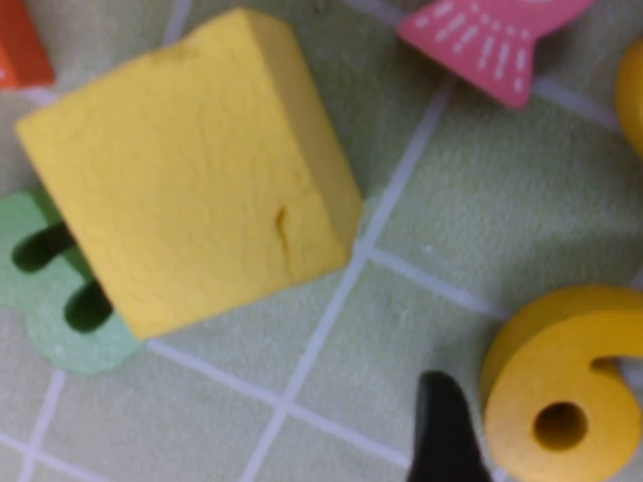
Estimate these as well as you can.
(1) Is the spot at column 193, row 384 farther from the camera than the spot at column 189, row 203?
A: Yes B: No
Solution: A: Yes
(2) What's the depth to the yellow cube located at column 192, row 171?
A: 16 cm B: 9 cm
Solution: B: 9 cm
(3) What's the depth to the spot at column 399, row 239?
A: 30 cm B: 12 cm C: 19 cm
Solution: B: 12 cm
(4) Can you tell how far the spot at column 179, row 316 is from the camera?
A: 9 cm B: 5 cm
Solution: A: 9 cm
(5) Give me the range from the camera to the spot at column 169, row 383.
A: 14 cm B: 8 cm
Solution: A: 14 cm
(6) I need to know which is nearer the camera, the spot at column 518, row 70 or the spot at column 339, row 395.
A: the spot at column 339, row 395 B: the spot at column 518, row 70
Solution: B: the spot at column 518, row 70
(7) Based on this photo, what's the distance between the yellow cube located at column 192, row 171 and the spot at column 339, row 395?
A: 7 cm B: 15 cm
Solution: A: 7 cm
